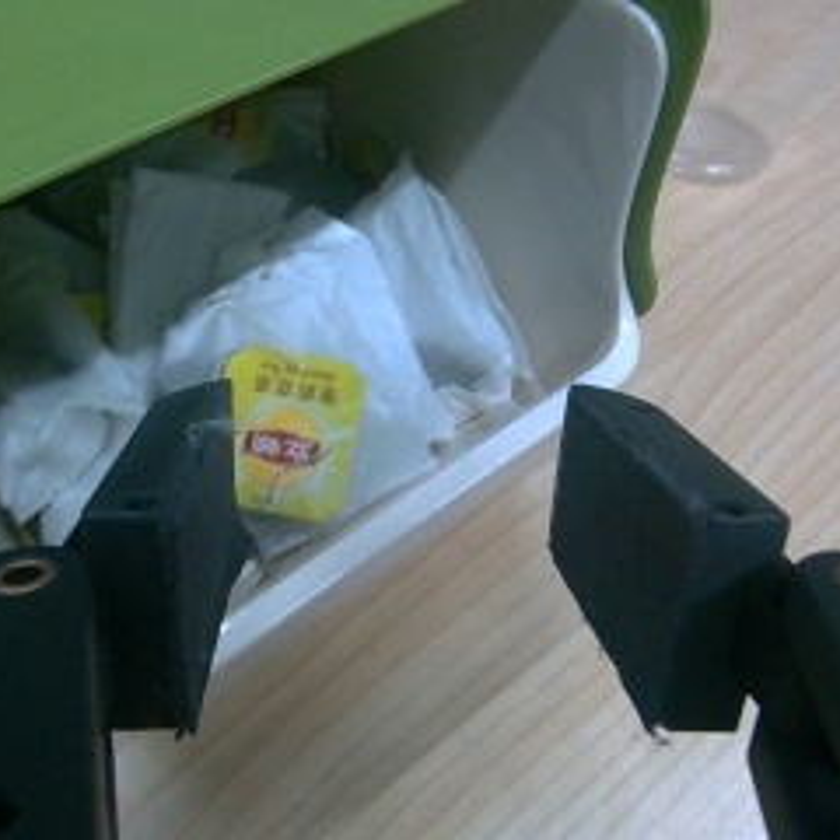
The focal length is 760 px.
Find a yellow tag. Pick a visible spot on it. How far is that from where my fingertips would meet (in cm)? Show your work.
Where the fingertips would meet: pixel (394, 471), depth ≈ 11.4 cm
Yellow tag: pixel (295, 393), depth ≈ 15.0 cm
Ahead = object depth − fingertip depth = 15.0 − 11.4 = 3.6 cm
Right of the fingertips ≈ -1.6 cm
Down from the fingertips ≈ -1.3 cm
Distance = √(ahead² + right² + down²) = √(3.6² + (-1.6)² + (-1.3)²) = 4.1 cm
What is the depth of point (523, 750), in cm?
17.6
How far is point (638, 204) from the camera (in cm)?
14.3
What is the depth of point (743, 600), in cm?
7.3
